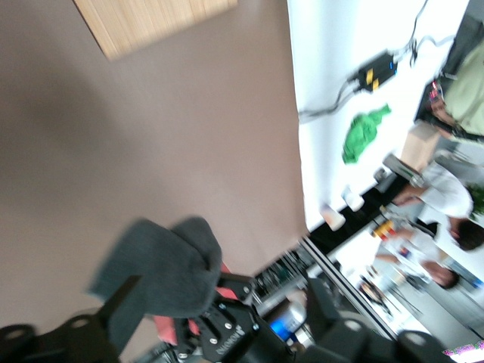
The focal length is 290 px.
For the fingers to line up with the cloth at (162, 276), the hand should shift 2.5in left.
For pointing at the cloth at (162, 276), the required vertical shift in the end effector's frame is down.
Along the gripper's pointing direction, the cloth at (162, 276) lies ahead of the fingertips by 3.7in.
